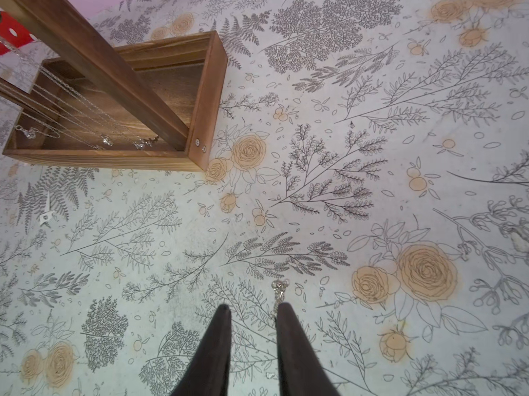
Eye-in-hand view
In the image from the wrist camera, what shift lines the gripper up on the tray seen at 208,95 (mm)?
Answer: 49 mm left, then 61 mm up
Along the approach direction, how far is the tray seen at 208,95 past the fingertips (mm)?
Answer: around 202 mm
